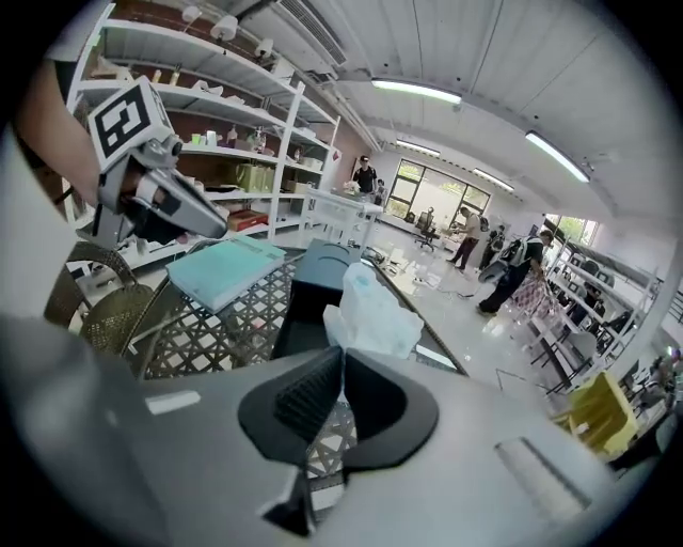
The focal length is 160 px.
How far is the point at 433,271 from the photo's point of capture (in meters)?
2.77

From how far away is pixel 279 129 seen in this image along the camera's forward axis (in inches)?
59.13

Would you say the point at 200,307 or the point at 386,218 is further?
the point at 386,218

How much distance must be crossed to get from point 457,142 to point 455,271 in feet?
9.86

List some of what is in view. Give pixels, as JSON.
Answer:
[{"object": "white plastic packet", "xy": [370, 311]}]

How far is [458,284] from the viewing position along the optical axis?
256.4cm

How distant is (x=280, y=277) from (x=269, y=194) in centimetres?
174.6

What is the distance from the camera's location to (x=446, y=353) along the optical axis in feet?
0.99

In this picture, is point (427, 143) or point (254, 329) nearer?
point (254, 329)

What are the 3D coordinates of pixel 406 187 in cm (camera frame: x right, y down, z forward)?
(220.4, -290.5, 513.5)

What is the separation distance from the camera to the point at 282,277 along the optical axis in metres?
0.40

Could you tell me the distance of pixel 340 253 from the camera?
44.3 cm

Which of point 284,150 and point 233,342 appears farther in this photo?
point 284,150

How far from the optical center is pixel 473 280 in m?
3.10

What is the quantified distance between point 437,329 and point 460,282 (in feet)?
6.35

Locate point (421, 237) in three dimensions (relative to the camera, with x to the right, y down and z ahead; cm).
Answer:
(262.3, -108.2, 511.2)

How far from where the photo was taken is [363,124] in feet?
9.66

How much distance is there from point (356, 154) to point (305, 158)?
298.5 cm
